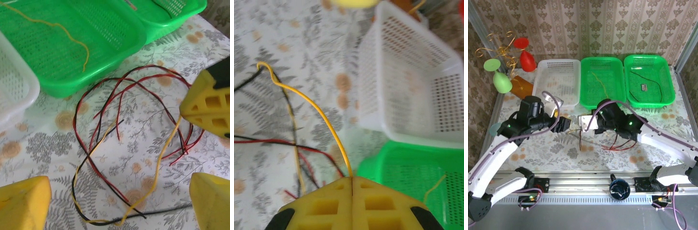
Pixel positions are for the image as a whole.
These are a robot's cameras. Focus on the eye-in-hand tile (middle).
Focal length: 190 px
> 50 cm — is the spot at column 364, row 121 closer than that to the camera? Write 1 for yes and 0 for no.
1
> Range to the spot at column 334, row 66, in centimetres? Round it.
The depth is 38 cm.
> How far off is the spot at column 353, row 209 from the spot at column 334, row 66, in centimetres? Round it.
The distance is about 34 cm.
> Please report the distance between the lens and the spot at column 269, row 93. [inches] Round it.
11 in, roughly.
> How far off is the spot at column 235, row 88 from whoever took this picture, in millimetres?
263 mm.
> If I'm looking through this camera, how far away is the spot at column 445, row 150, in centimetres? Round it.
Around 44 cm.
